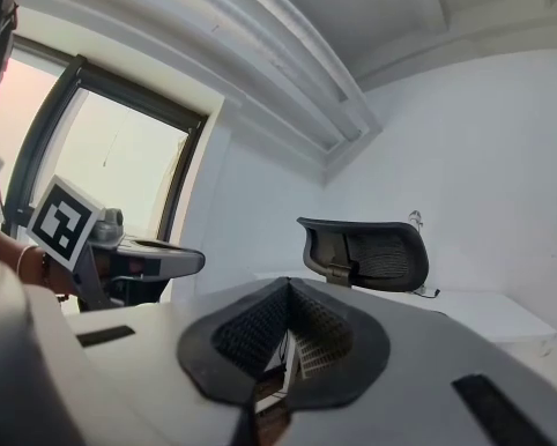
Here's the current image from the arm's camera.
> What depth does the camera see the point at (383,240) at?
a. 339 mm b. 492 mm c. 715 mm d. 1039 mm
a
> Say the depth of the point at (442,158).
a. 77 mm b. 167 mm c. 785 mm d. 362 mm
c
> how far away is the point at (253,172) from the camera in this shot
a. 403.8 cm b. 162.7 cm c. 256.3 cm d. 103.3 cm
d
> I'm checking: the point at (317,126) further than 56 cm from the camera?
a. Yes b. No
a
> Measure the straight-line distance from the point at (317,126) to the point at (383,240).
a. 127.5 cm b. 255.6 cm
a
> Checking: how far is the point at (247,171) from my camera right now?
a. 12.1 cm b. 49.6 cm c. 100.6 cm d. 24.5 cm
c
